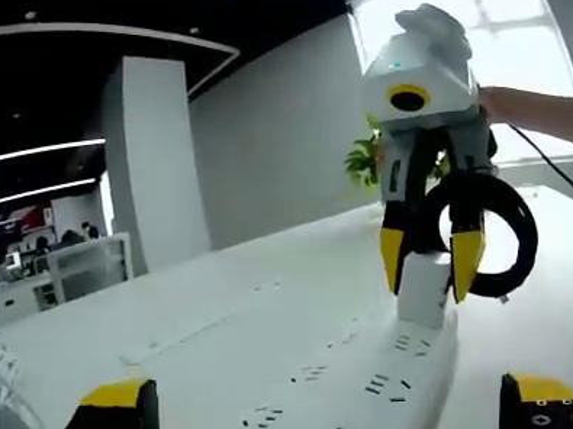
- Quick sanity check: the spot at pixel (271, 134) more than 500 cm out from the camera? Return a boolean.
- False
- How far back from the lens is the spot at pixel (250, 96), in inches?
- Roughly 122.0 in.
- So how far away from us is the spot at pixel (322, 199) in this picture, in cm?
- Roughly 274.0 cm.
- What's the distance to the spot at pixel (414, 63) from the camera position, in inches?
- Roughly 6.2 in.
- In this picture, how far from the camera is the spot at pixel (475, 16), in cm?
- Roughly 172.9 cm.
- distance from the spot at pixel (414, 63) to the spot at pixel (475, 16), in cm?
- Roughly 258.1 cm.
